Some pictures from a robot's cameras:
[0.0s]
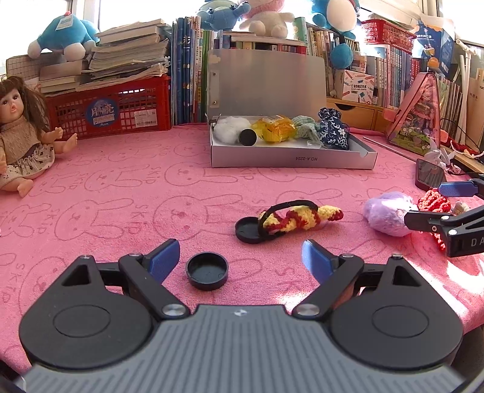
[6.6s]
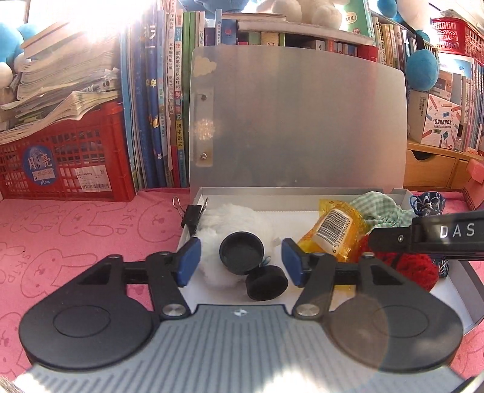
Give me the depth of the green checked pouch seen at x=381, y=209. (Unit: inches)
Roughly 8.8 in.

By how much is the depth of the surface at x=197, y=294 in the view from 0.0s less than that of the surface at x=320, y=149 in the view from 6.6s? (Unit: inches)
5.3 in.

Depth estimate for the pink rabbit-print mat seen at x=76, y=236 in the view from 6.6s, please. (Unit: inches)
Roughly 8.9 in.

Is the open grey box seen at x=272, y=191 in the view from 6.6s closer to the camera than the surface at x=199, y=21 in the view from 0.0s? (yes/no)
Yes.

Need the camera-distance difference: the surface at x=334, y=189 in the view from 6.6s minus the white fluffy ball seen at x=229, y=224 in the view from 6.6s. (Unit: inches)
Roughly 2.7 in.

